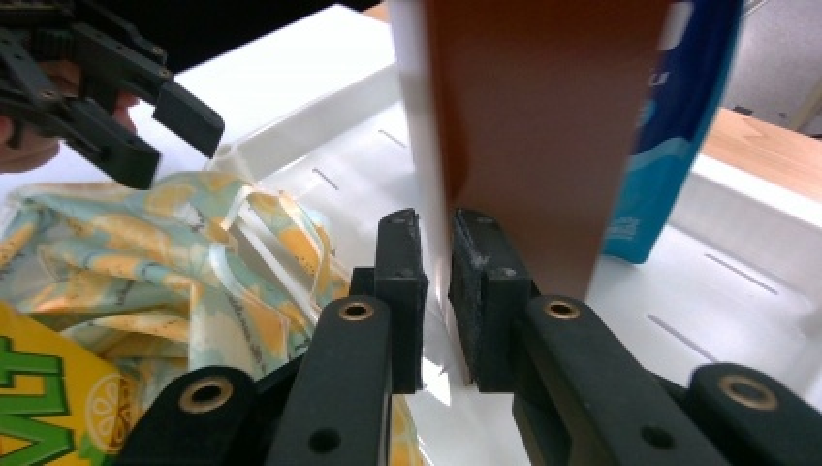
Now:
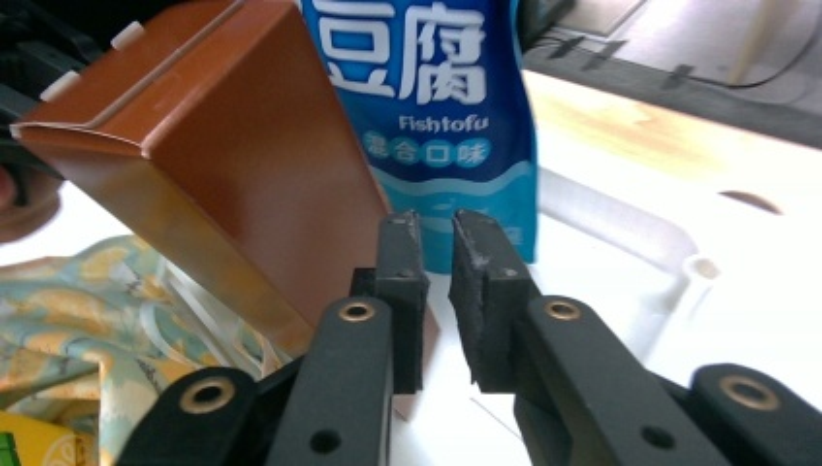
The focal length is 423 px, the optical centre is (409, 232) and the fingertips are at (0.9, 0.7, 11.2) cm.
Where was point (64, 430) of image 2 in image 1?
[111, 367]
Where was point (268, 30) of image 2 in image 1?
out of view
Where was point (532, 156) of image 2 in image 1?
[696, 132]
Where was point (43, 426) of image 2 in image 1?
[91, 358]
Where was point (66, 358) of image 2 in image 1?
[133, 285]
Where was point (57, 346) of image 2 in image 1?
[130, 268]
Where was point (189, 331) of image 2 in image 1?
[263, 279]
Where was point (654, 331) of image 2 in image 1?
[797, 357]
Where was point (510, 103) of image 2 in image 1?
[695, 63]
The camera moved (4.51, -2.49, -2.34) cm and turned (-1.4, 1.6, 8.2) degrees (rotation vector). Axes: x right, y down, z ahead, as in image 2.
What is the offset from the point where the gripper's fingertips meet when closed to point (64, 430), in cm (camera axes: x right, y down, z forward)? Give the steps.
Match in image 1: (111, 367)
Lens distortion: small
With the camera's turn undone = (111, 367) rotated by (1.4, -1.6, -8.2) degrees = (118, 401)
Parallax in x = 118 - 64 = 54 px
Pixels from centre = 118 - 409 = -291 px
Depth = (focal length * move right - pixels from centre * move ahead) / parallax = (423 * 4.51 - (-291) * (-2.34)) / 54 = (1907.73 - 680.94) / 54 = 1226.79 / 54 = 22.7 cm
Right of the camera ~ -18.7 cm
Down from the camera ~ 10.8 cm
From the fingertips = (right, down, depth) - fingertips = (-18.7, 10.8, 22.7) - (0.9, 0.7, 11.2) = (-19.6, 10.1, 11.5) cm
Would closing now pinch that exact spot? no
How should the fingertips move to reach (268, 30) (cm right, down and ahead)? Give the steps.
Match in image 1: out of view, so can't triangulate
Depth by eye ~ 9.8 cm
Right of the camera = (x - centre x) * depth / focal length = (268 - 409) * 9.8 / 423 = -3.3 cm
Down from the camera = (y - centre y) * depth / focal length = (30 - 232) * 9.8 / 423 = -4.7 cm
From the fingertips = (right, down, depth) - fingertips = (-3.3, -4.7, 9.8) - (0.9, 0.7, 11.2) = (-4.2, -5.4, -1.4) cm
Would closing now pinch that exact spot? no
